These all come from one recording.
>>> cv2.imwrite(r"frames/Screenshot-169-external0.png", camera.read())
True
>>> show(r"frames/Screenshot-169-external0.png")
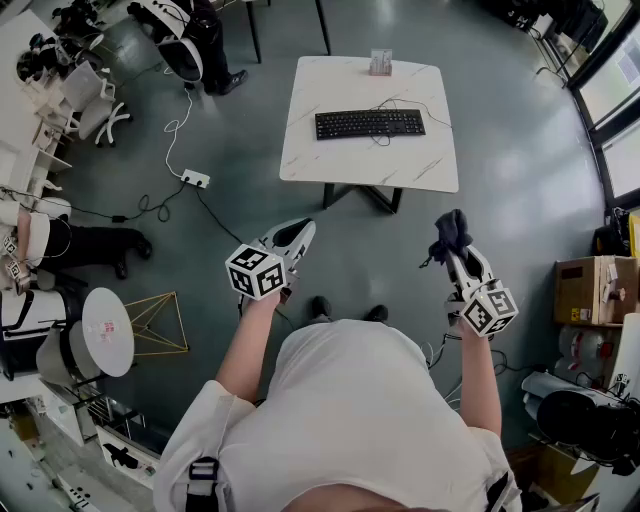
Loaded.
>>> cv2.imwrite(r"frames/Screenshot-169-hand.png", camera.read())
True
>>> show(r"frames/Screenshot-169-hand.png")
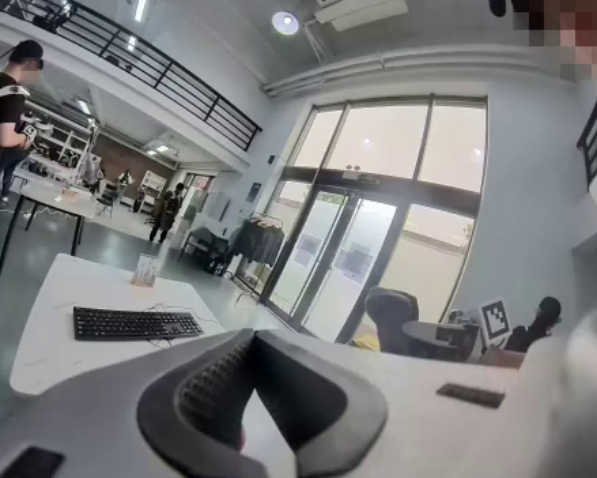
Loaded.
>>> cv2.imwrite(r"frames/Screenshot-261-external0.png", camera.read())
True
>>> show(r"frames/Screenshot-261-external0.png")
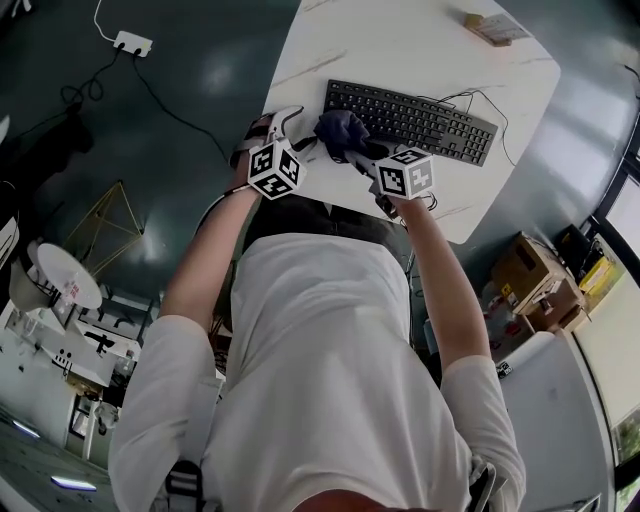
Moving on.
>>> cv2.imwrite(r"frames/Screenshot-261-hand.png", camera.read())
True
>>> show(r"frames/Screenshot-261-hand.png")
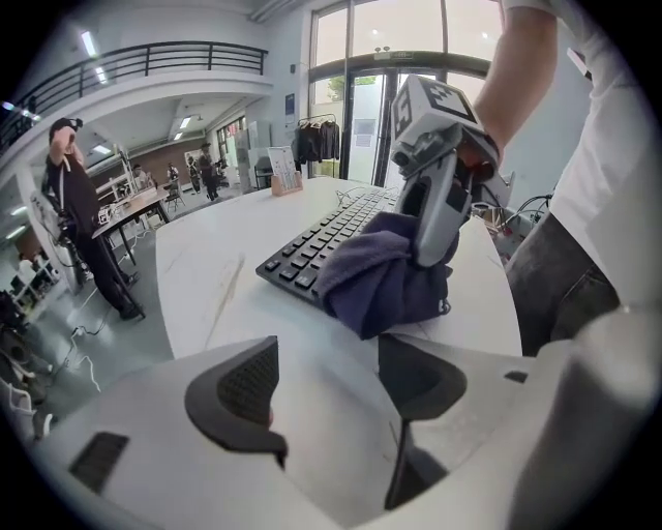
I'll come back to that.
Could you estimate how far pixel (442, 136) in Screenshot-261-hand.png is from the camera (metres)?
0.10

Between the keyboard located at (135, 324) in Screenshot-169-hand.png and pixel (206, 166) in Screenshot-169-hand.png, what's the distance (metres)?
5.77

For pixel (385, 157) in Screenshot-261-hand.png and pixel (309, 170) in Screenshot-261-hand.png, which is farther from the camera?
pixel (309, 170) in Screenshot-261-hand.png

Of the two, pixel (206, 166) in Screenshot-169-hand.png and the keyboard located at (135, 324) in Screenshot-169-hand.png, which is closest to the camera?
keyboard located at (135, 324) in Screenshot-169-hand.png

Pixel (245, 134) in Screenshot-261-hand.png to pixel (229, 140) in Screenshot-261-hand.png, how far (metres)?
1.19

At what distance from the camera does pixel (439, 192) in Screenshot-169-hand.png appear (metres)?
2.60

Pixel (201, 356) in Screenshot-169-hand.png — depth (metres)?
0.07

